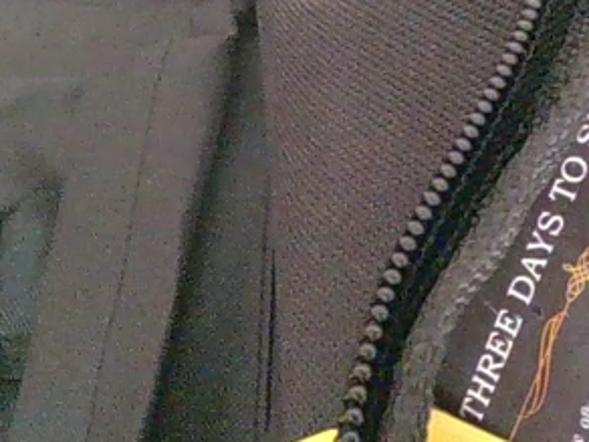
Input: How far from the camera would you say the point at (x=43, y=25) is?
A: 152.2 centimeters
B: 35.6 centimeters
C: 73.6 centimeters
D: 314.8 centimeters
Output: B
Input: Q: distance between the point at (x=43, y=25) and the point at (x=79, y=99)?
A: 2.9 centimeters
B: 4.5 centimeters
Output: B
Input: The point at (x=79, y=99): more than 10 centimeters from the lens or not?
A: No
B: Yes
Output: B
Input: Compute the depth of the point at (x=37, y=132) in camera coordinates.
A: 16.0 centimeters
B: 23.1 centimeters
C: 33.5 centimeters
D: 48.4 centimeters
Output: C
Input: I want to know how far the point at (x=93, y=7) is from the point at (x=37, y=132).
A: 6.5 centimeters
B: 4.4 centimeters
Output: A
Input: Between the point at (x=1, y=315) and the point at (x=17, y=293), how far is it?
A: 2.1 centimeters
B: 4.2 centimeters
C: 1.0 centimeters
Output: C
